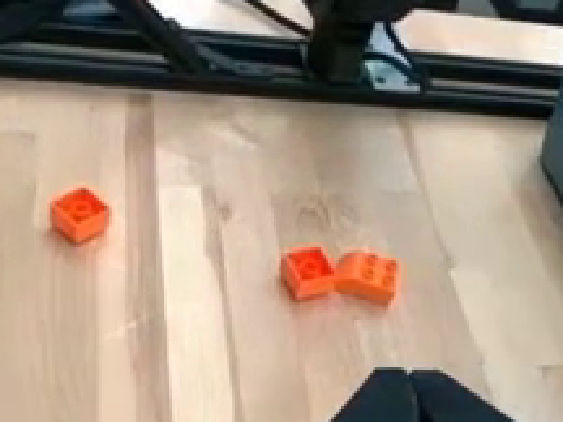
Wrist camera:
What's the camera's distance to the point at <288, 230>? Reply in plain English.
In this image, the depth of the point at <288, 230> is roughly 0.686m.
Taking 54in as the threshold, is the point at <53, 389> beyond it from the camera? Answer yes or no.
No.
